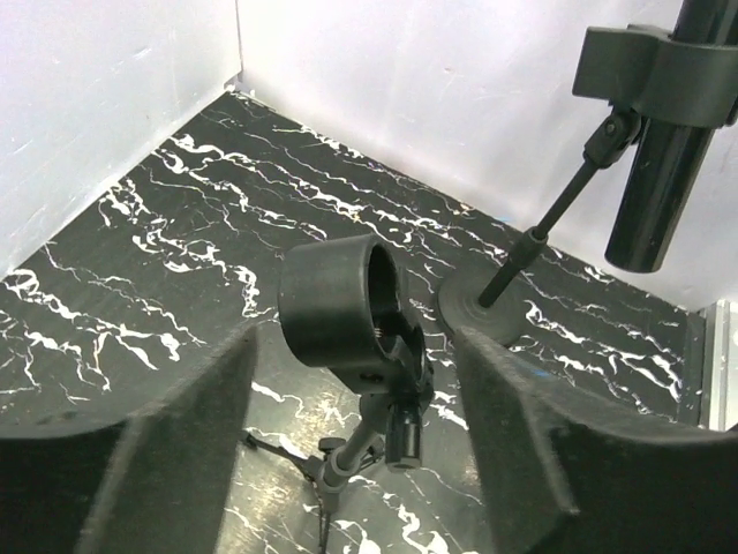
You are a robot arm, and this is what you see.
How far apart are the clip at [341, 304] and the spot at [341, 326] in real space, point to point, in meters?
0.005 m
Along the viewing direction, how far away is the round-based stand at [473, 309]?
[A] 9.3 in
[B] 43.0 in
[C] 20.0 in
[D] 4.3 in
[C]
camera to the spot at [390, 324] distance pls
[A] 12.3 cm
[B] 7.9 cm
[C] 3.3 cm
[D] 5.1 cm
[A]
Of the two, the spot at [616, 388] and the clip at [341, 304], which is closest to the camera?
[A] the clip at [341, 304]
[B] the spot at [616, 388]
[A]
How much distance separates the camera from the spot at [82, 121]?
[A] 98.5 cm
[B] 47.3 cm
[B]
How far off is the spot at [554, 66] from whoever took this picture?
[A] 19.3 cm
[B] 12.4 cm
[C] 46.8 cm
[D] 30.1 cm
[C]
